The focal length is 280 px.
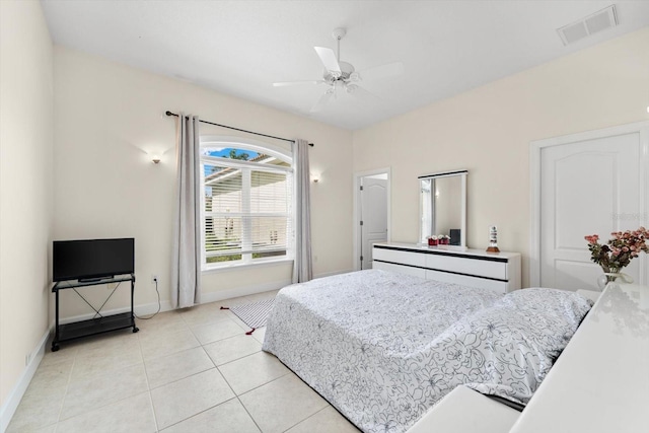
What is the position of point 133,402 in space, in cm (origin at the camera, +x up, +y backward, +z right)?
(-125, -188, -129)

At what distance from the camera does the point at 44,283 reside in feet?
8.67

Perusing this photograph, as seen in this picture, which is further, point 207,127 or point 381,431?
point 207,127

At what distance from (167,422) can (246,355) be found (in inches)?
33.1

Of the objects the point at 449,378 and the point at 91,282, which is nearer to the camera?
the point at 449,378

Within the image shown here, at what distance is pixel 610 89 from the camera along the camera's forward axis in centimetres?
288

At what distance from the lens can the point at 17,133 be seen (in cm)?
193

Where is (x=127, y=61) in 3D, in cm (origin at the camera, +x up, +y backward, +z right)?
(184, -330, -234)

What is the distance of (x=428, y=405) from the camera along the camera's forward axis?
1.27m

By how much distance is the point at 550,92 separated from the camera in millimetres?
3268

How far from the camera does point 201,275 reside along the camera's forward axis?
388 centimetres

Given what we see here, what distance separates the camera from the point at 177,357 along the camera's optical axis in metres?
2.47

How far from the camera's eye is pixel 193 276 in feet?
12.2

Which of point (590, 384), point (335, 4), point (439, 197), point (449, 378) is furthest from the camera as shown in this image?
point (439, 197)

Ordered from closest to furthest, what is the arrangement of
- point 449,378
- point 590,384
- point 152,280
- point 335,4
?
point 590,384 < point 449,378 < point 335,4 < point 152,280

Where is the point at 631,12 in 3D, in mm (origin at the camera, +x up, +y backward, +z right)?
(1816, -2482, 2733)

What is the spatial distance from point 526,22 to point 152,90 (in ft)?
13.8

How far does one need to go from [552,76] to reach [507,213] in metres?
1.65

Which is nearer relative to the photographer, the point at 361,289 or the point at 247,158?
the point at 361,289

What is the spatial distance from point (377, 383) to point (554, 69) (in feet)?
12.9

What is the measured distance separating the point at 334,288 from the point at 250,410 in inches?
42.9

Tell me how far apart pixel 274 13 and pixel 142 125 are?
2.18m

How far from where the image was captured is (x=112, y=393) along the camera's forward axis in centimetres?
196
